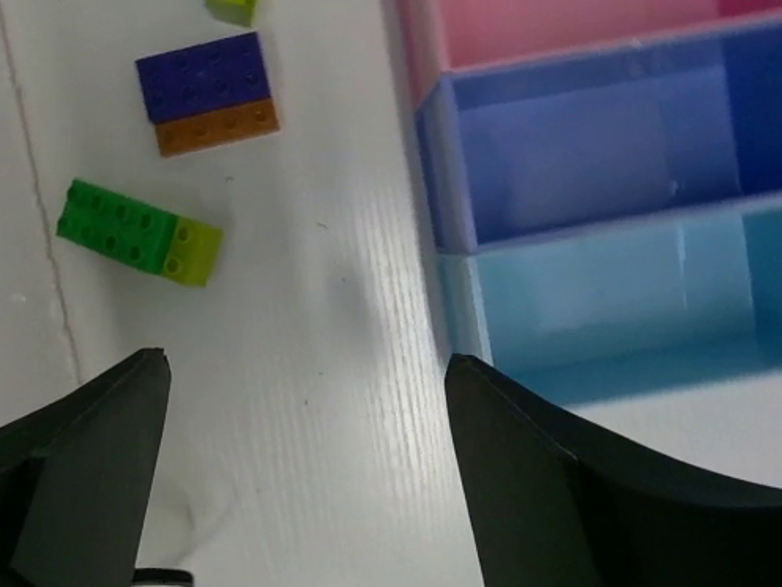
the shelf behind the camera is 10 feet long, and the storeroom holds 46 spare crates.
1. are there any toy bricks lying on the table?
yes, there are
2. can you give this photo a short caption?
toy bricks beside colourful bins
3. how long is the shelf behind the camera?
the shelf behind the camera is 10 feet long.
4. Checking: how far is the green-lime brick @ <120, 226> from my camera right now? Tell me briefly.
The green-lime brick @ <120, 226> sits about 12.0in away.
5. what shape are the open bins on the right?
rectangular
